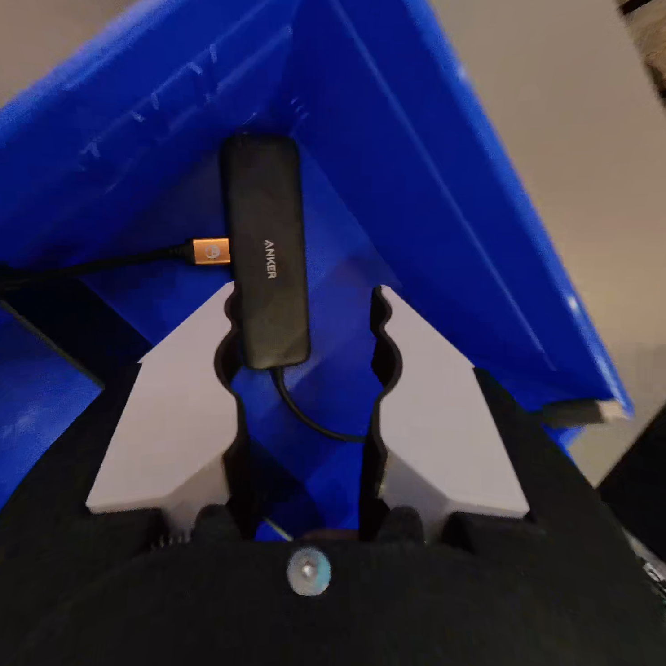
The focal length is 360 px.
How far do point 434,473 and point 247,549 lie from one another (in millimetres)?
36

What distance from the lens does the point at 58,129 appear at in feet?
0.28

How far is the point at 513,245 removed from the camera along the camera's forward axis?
0.14 meters

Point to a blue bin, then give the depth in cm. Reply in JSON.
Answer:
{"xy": [390, 126], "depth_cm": 13.4}

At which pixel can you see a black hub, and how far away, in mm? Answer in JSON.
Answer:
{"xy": [266, 252], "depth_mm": 181}

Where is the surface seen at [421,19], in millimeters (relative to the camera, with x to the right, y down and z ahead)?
(23, -85, 98)

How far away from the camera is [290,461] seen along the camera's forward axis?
22.9 cm

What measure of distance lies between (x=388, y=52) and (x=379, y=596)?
137 millimetres

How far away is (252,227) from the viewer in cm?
17.6

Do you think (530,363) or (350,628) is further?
(530,363)

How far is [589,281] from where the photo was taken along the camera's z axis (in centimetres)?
28.2

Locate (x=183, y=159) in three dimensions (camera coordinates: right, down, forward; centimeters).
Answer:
(-6.9, -8.0, 15.8)

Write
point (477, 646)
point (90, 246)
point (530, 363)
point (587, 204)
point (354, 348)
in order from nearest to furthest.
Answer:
1. point (477, 646)
2. point (90, 246)
3. point (530, 363)
4. point (354, 348)
5. point (587, 204)

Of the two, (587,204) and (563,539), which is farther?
(587,204)

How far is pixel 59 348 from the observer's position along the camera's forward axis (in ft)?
0.35

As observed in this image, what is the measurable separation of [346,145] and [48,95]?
0.383 feet

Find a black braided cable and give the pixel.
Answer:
(119,261)

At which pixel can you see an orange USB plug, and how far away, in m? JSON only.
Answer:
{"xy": [210, 252], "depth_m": 0.176}

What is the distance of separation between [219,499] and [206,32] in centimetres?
12.0

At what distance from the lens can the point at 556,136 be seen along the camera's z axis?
245 millimetres

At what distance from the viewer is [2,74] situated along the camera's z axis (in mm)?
144
